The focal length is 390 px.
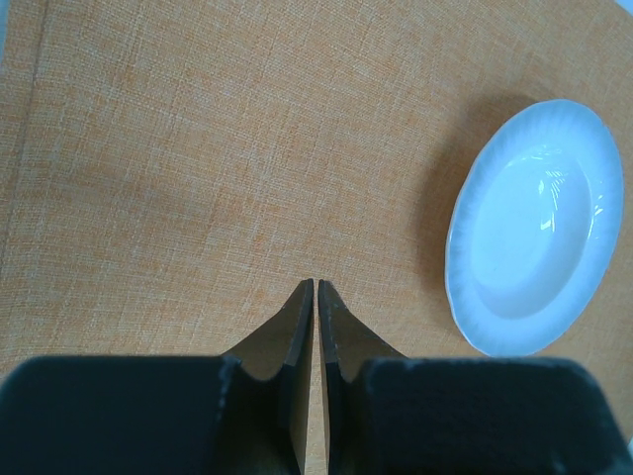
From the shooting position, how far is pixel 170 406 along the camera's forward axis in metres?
0.031

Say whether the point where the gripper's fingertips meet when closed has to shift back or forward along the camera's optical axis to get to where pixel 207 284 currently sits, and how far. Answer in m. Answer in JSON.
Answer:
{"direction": "forward", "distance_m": 0.070}

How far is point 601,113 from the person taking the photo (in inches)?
13.67

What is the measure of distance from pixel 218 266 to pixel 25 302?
0.300 ft

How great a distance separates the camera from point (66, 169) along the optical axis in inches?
6.95

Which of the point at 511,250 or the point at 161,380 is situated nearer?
the point at 161,380

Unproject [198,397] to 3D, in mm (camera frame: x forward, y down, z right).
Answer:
(32, 13, -10)

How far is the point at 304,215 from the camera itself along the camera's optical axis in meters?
0.236

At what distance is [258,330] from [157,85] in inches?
5.76

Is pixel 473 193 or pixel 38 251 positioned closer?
pixel 38 251

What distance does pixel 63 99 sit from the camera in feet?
0.558

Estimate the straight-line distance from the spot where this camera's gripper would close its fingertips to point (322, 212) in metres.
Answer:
0.099

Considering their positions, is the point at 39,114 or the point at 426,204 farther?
the point at 426,204

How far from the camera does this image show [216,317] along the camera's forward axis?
226mm

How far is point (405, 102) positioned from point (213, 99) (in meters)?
0.122

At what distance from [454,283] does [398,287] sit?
0.040 m

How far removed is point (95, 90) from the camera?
6.87 inches

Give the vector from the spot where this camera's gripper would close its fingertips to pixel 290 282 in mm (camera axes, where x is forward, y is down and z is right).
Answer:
(93, 7, -16)

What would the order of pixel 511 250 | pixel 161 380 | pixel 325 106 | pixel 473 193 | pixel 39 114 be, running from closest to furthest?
pixel 161 380, pixel 39 114, pixel 325 106, pixel 473 193, pixel 511 250

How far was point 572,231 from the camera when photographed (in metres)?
0.346

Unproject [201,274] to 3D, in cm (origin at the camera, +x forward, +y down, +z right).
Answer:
(21.6, 1.7, -6.5)

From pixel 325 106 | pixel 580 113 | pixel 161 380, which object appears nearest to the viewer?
pixel 161 380

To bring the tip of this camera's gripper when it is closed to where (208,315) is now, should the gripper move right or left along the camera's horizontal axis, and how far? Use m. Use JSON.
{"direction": "left", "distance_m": 0.062}

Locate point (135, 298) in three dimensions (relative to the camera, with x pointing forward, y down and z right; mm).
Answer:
(203, 29, -96)

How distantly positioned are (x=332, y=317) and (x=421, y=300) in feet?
0.689

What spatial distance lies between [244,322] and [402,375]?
212 mm

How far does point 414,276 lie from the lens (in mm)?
289
